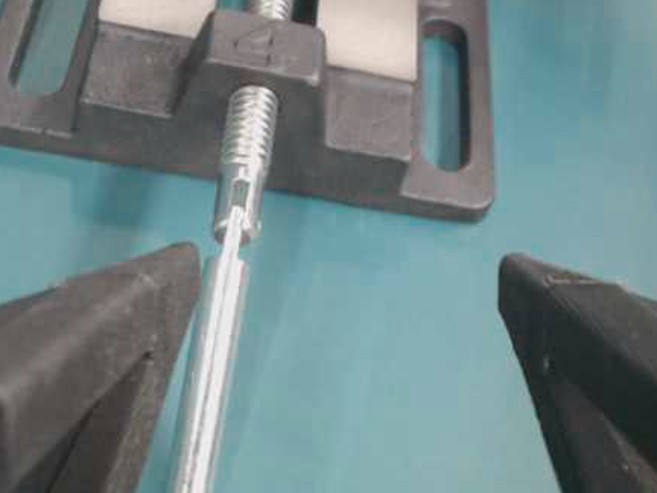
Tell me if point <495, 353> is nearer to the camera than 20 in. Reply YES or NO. YES
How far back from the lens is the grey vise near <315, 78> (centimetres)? ~26.3 cm
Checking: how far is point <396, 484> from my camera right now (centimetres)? ~26.3 cm
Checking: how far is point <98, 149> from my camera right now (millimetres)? ~288 mm
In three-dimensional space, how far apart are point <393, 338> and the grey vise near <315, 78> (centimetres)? ~7.9 cm
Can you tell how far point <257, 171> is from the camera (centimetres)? ~24.7 cm
